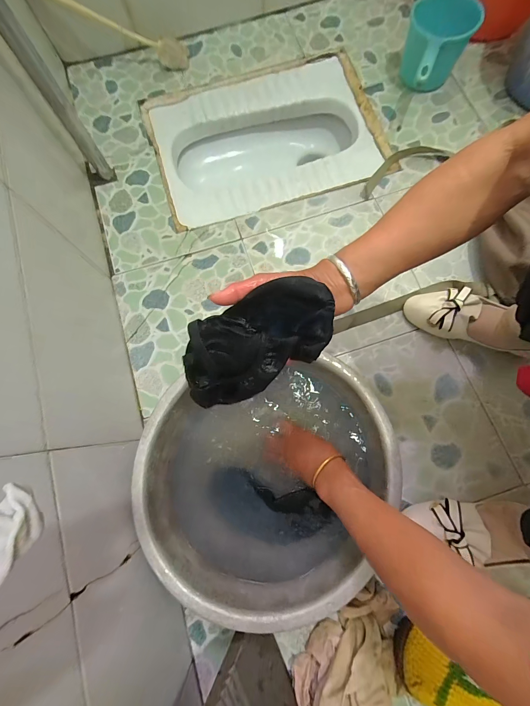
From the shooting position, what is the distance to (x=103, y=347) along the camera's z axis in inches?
21.37

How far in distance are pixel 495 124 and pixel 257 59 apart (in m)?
0.59

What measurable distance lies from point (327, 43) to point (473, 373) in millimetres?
871

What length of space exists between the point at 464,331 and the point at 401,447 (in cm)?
22.7

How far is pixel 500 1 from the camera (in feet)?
2.27

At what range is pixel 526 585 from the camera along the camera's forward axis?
0.45 meters

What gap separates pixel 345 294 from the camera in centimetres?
30.8

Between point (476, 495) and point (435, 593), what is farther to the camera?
point (476, 495)

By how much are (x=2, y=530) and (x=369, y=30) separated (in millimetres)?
1150

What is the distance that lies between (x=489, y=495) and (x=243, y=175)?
32.00 inches

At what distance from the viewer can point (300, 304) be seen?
0.30m

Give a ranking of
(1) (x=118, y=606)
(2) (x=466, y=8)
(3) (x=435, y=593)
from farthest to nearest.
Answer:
(2) (x=466, y=8), (1) (x=118, y=606), (3) (x=435, y=593)

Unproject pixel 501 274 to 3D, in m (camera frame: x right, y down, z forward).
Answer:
(0.412, -0.136, 0.519)

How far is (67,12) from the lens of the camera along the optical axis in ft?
2.16

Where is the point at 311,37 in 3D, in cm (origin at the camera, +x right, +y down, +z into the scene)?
(11.7, -79.6, 75.2)

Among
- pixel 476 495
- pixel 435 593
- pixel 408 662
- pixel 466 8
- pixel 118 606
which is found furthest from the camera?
pixel 466 8

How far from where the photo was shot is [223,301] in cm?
31.3

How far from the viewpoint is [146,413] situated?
1.764 feet

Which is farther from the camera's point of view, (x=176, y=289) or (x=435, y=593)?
(x=176, y=289)

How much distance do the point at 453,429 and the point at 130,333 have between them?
0.61 meters

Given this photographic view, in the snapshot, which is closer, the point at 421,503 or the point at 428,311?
the point at 421,503

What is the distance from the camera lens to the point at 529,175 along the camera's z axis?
0.24 m

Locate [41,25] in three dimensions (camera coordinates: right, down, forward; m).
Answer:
(-0.505, -0.738, 0.673)
